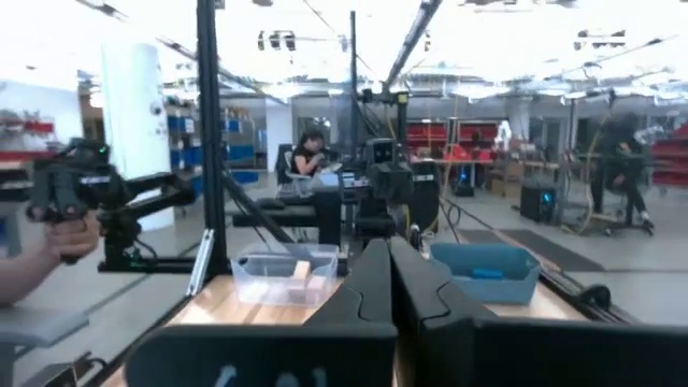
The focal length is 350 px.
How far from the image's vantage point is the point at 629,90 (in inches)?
174.56

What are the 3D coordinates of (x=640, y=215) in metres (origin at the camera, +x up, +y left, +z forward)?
(-0.235, -3.589, 4.272)

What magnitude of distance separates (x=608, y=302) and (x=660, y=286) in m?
2.96

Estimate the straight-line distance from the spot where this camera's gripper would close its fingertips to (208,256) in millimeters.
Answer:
708

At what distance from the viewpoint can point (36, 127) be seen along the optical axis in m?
3.53

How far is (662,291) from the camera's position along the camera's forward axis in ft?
8.77

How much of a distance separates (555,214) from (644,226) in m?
0.99

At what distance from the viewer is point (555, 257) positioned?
3.44m

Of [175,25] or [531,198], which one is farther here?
[531,198]

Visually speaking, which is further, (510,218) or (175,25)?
(510,218)

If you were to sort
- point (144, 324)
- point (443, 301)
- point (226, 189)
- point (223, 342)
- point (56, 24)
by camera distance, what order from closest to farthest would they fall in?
point (223, 342) → point (443, 301) → point (144, 324) → point (226, 189) → point (56, 24)

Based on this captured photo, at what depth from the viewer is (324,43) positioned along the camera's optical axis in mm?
4112

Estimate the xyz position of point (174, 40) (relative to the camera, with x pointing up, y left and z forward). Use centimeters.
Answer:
(182.0, 203.7, 404.1)

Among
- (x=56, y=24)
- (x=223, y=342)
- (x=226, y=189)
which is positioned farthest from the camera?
(x=56, y=24)

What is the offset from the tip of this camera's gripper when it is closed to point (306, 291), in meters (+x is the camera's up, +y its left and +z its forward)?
(-0.158, 0.089, 0.538)

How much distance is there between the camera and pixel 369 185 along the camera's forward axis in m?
0.63

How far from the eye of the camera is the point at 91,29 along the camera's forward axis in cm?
362.7

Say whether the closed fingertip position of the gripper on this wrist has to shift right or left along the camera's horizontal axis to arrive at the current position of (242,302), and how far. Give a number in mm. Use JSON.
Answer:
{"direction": "left", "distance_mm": 214}

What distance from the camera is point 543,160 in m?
4.63

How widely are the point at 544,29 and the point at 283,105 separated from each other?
3333 mm

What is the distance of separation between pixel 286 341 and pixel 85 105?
492.2 cm

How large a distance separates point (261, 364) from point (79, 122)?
4896mm

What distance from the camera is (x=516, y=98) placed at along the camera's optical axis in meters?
4.67

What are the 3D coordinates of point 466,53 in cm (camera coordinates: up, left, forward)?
(180.1, -146.6, 437.7)

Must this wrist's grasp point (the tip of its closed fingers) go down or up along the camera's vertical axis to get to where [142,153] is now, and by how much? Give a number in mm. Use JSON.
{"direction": "up", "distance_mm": 468}

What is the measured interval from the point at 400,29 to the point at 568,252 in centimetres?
295.1

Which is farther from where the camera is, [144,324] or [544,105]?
[544,105]
